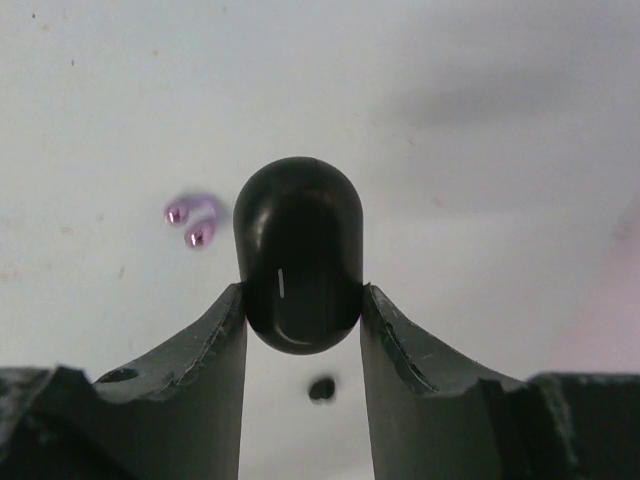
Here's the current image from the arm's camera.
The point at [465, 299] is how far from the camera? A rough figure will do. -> 385 millimetres
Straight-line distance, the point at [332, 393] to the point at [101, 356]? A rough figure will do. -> 194 millimetres
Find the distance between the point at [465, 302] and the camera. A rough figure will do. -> 388 millimetres
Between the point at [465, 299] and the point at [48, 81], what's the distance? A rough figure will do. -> 342 millimetres
